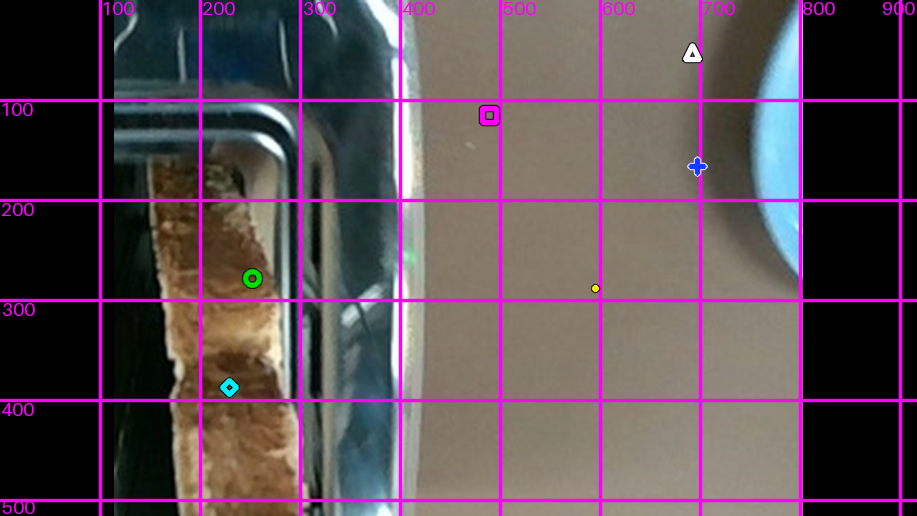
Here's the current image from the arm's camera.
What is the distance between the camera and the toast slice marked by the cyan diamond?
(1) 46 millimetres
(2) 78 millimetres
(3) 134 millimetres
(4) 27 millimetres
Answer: 3
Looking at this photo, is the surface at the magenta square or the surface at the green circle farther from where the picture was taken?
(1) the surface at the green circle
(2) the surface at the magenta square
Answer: 2
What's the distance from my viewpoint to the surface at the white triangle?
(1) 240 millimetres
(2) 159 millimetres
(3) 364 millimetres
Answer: 3
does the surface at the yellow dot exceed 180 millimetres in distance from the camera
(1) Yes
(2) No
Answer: 1
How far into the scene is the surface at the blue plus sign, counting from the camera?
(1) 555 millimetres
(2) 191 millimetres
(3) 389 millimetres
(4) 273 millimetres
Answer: 3
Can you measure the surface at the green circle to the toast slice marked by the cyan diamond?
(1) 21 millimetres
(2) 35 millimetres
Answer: 1
